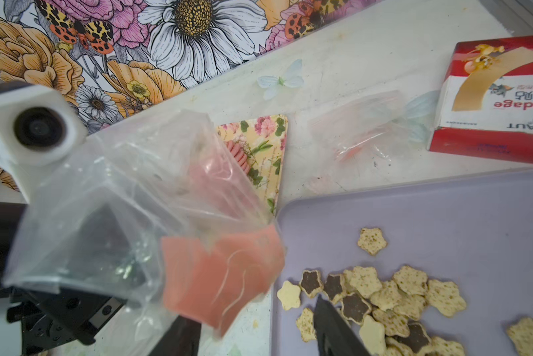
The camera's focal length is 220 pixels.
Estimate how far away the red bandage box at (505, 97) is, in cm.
25.6
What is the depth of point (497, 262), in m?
0.212
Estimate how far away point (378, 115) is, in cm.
33.8
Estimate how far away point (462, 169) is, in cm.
26.0
